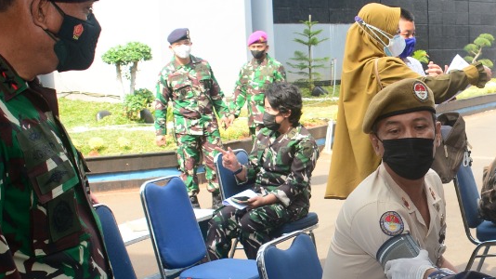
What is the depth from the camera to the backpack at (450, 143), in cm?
410.5
